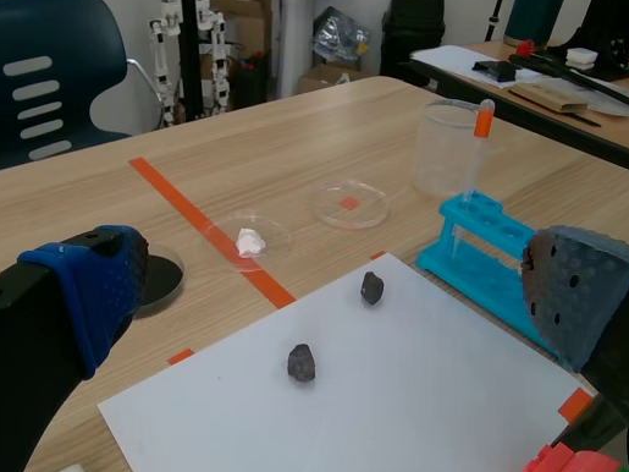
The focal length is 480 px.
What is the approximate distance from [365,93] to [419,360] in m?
0.596

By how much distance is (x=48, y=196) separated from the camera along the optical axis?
1.749 ft

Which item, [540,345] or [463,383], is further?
[540,345]

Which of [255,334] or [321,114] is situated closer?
[255,334]

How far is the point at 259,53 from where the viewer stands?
7.019 ft

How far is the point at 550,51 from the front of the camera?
116.6cm

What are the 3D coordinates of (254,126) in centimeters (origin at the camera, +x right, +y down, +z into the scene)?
(-9.0, -16.3, 72.0)

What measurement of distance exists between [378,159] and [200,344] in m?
0.385

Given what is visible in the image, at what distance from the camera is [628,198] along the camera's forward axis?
0.621 meters

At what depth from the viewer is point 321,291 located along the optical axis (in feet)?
1.439

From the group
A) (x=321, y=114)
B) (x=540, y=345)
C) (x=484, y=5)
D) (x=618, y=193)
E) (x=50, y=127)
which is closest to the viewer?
(x=540, y=345)

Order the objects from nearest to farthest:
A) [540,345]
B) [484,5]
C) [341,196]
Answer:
[540,345]
[341,196]
[484,5]

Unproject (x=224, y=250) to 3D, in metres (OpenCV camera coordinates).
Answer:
(-0.091, 0.014, 0.477)

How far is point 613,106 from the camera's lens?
3.054 feet

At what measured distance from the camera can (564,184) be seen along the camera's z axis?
2.097 feet

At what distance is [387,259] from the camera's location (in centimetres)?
48.6

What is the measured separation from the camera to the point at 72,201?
1.738 ft

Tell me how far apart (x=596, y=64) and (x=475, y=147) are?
898 millimetres

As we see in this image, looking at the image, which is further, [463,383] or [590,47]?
[590,47]

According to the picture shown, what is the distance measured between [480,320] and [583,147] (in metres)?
0.569

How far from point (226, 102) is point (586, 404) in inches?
79.42

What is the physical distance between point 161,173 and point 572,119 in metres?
0.722

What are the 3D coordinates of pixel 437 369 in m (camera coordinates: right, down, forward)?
(0.096, 0.105, 0.377)
